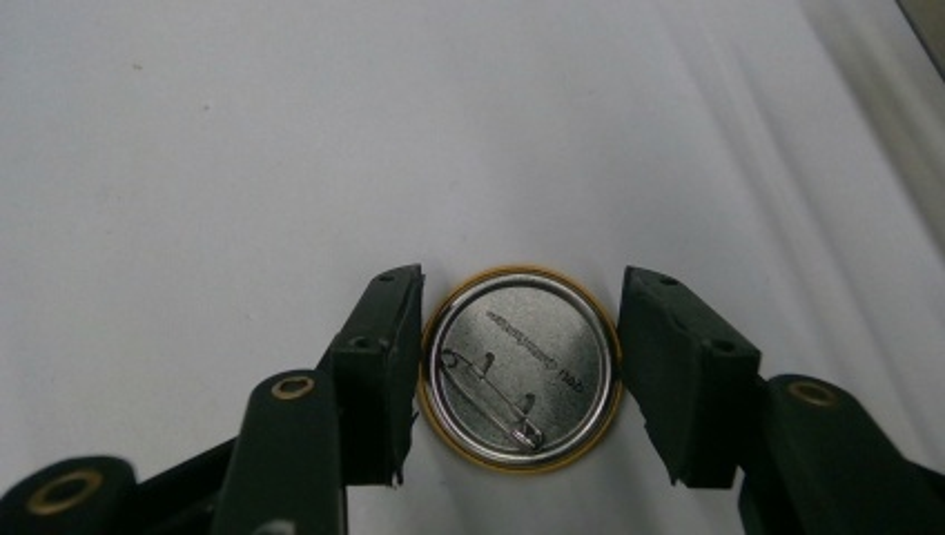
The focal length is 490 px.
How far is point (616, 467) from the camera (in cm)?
10.2
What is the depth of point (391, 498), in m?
0.10
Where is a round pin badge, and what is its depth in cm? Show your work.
Location: (518, 371)
Edges: (519, 268), (519, 471)
Size in the image = 471 − 268 = 203 px
Actual size ≈ 4.3 cm
Depth = focal length × actual size / size in the image = 490 × 4.3 / 203 = 10.4 cm
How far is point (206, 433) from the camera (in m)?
0.10
